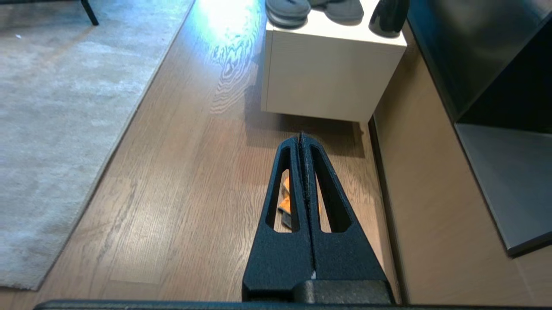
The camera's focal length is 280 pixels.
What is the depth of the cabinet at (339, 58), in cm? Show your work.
True size ~ 38.1 cm
Opposite edges: (263, 50), (397, 65)
Apparent size = sqrt((397 - 263)**2 + (65 - 50)**2) = 135 px
Depth = focal length * true size / apparent size = 280 * 38.1 / 135 = 79.0 cm
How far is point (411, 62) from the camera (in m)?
0.81
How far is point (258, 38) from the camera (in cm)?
142.2
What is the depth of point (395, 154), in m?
0.85
